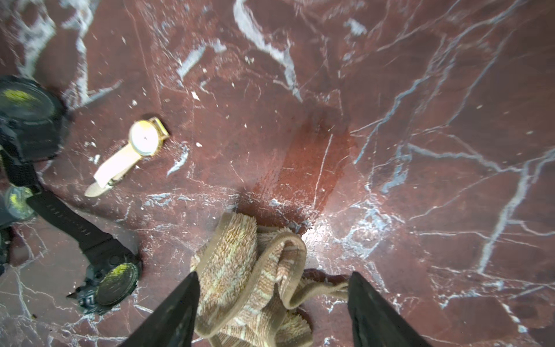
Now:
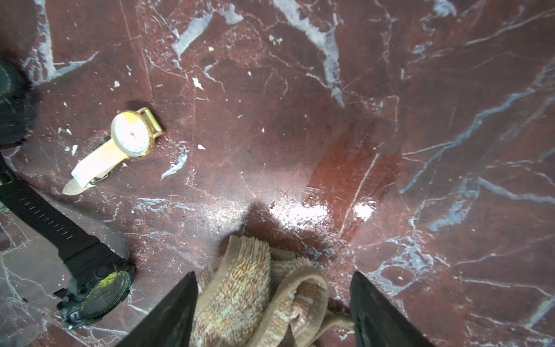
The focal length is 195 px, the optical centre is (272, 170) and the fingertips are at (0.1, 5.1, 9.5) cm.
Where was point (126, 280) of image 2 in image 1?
[134, 274]
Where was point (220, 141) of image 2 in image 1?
[213, 138]
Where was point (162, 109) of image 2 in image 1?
[168, 117]
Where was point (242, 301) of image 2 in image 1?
[233, 261]
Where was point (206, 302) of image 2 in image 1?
[204, 267]
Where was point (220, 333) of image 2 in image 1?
[217, 300]
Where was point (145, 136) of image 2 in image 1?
[155, 138]
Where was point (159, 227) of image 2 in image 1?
[164, 220]
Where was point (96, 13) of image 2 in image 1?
[122, 54]
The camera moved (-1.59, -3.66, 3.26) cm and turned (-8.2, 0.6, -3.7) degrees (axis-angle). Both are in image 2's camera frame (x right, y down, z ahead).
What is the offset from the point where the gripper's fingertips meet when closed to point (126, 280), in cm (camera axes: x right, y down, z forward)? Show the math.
In image 1: (134, 274)
Lens distortion: small
Corrected for the turn = (134, 274) rotated by (8.2, -0.6, 3.7) degrees = (134, 233)
Parallax in y = 233 − 280 = -47 px
Pixels from centre = 233 − 170 = 63 px
Depth = (focal length × move down − pixels from centre × move ahead) / parallax = (195 × (-3.66) − 63 × 3.26) / (-47) = (-713.7 − 205.38) / (-47) = -919.08 / (-47) = 19.6 cm
Right of the camera ≈ -14.7 cm
Down from the camera ≈ 10.3 cm
Offset = (right, down, depth) − fingertips = (-14.7, 10.3, 19.6) − (0.1, 5.1, 9.5) = (-14.8, 5.2, 10.1) cm
Would the fingertips close on that exact spot? no
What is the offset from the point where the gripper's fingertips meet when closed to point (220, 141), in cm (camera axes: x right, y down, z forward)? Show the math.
In image 1: (213, 138)
Lens distortion: small
Corrected for the turn = (213, 138) rotated by (8.2, -0.6, 3.7) degrees = (212, 104)
Parallax in y = 104 − 141 = -37 px
Pixels from centre = 104 − 170 = -66 px
Depth = (focal length × move down − pixels from centre × move ahead) / parallax = (195 × (-3.66) − (-66) × 3.26) / (-37) = (-713.7 − (-215.16)) / (-37) = -498.54 / (-37) = 13.5 cm
Right of the camera = (x − centre x) × depth / focal length = (220 − 272) × 13.5 / 195 = -3.6 cm
Down from the camera = (y − centre y) × depth / focal length = (141 − 170) × 13.5 / 195 = -2.0 cm
Offset = (right, down, depth) − fingertips = (-3.6, -2.0, 13.5) − (0.1, 5.1, 9.5) = (-3.7, -7.1, 4.0) cm
Would the fingertips close on that exact spot? no
